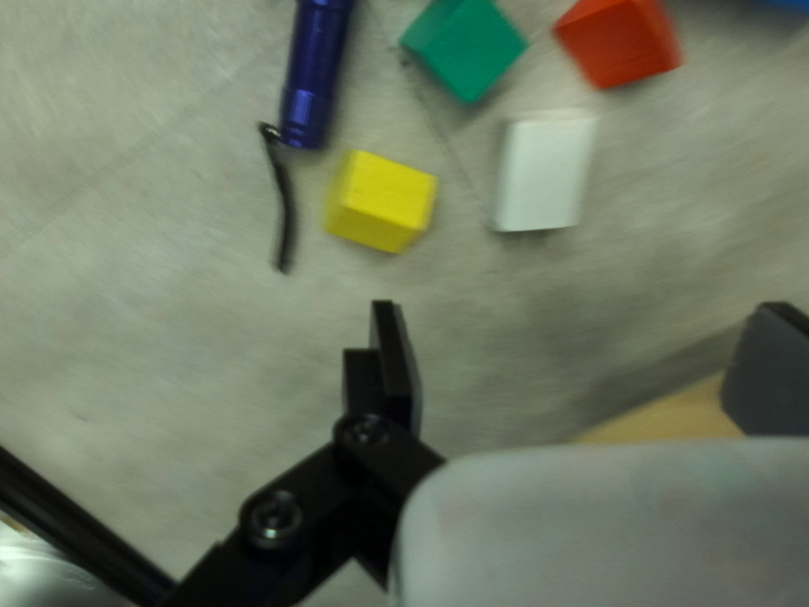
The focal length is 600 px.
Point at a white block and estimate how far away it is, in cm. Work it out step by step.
Location: (545, 175)
Edge pixels: (536, 230), (552, 109)
Apparent size = sqrt((552 - 536)^2 + (230 - 109)^2) = 122 px
Actual size ≈ 5.6 cm
Distance from the camera = focal length * actual size / apparent size = 600 * 5.6 / 122 = 27.5 cm
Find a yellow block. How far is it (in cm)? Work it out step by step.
Location: (383, 203)
Edge pixels: (365, 246), (395, 161)
Apparent size = sqrt((395 - 365)^2 + (246 - 161)^2) = 90 px
Actual size ≈ 4.1 cm
Distance from the camera = focal length * actual size / apparent size = 600 * 4.1 / 90 = 27.3 cm
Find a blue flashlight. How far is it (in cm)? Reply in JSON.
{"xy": [313, 74], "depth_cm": 25.1}
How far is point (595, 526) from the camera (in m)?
0.070
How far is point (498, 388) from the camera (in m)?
0.378
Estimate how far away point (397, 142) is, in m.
0.292
